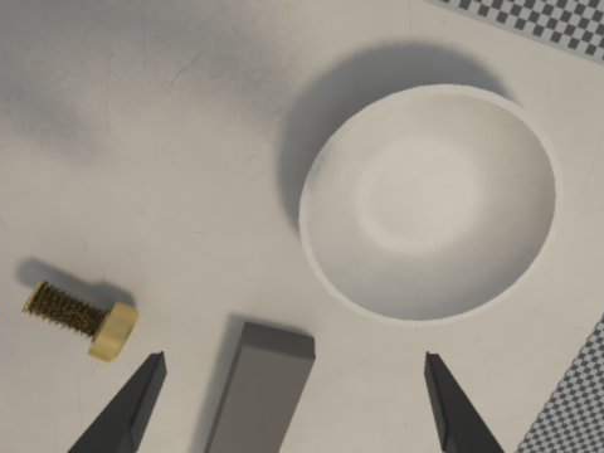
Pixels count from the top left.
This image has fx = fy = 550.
estimated depth of the block at (261, 390):
9.6 inches
the bolt at (84, 318) depth estimate:
9.0 inches
closest between the point at (201, 357) and the point at (136, 88):
The point at (136, 88)
